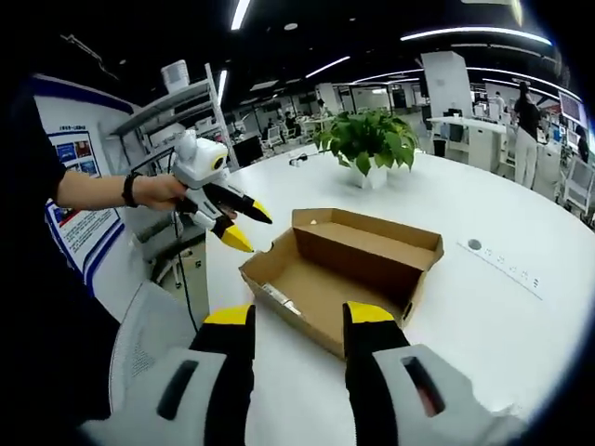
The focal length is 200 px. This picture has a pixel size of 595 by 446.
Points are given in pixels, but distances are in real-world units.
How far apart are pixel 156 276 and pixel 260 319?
6.997 ft

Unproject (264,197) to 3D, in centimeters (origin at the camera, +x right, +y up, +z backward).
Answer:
(-15.7, 10.2, -89.2)

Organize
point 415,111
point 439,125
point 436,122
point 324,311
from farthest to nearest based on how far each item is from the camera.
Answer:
point 415,111, point 439,125, point 436,122, point 324,311

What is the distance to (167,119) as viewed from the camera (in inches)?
101.93

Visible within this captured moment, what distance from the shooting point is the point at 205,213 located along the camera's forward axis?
26.3cm

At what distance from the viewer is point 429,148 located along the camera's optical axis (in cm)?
320.4

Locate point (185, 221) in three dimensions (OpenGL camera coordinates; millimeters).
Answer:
(-1613, -29, -2469)

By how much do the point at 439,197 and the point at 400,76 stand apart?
20.364 ft

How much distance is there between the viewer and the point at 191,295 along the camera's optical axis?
4.951 feet

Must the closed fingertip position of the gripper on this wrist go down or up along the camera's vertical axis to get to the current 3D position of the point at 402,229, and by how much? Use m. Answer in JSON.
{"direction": "up", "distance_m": 0.032}

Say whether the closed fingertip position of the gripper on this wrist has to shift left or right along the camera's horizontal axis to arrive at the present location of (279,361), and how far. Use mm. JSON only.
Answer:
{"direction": "left", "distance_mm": 43}

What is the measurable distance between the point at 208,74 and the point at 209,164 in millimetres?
2132

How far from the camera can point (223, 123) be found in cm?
189.7

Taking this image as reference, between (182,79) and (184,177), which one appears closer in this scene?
(184,177)

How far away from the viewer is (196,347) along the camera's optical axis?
61 millimetres

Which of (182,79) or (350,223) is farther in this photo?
(182,79)

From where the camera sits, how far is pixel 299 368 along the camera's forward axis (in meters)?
0.243

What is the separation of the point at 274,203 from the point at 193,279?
145.9cm

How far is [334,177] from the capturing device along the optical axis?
88.8cm

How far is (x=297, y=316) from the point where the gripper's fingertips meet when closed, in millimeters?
152

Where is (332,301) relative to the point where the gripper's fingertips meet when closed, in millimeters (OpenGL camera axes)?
(52, -99, -214)

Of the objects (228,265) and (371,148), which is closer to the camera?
(228,265)

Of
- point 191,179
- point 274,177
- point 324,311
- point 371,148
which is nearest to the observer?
point 191,179

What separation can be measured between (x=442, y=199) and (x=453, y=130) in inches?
165.16

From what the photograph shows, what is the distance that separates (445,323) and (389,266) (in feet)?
0.506

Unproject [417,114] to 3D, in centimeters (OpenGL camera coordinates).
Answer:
(340.2, 299.2, -423.7)

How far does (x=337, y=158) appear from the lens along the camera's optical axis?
1158mm
